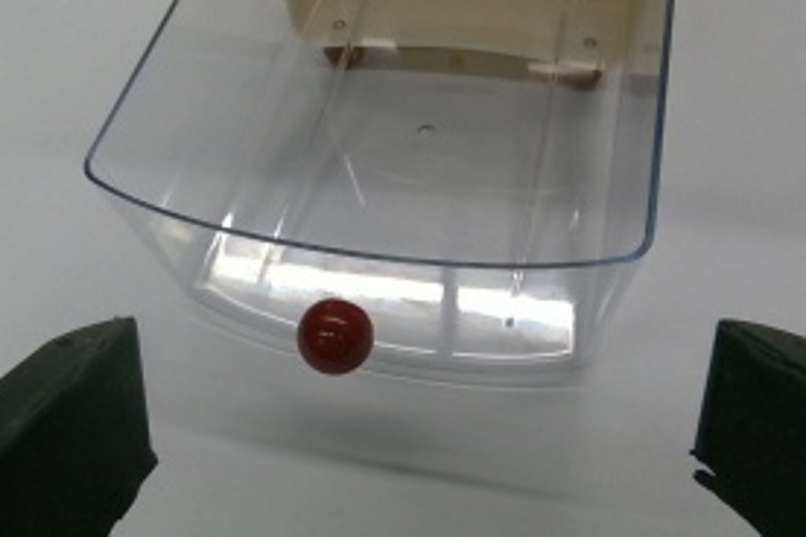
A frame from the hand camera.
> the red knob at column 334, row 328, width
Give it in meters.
0.017 meters
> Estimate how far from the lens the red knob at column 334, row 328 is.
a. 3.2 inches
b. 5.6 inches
b. 5.6 inches
